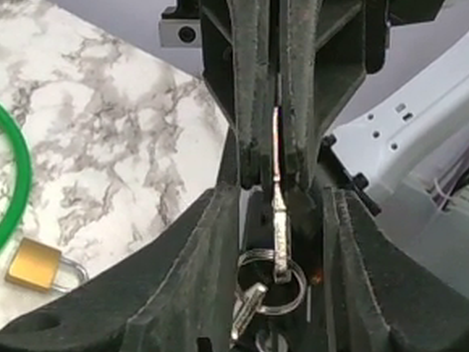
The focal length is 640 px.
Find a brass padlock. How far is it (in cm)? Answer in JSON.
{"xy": [36, 262], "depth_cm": 46.8}
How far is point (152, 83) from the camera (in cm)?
74.3
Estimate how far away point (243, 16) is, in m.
0.156
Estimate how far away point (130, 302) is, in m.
0.082
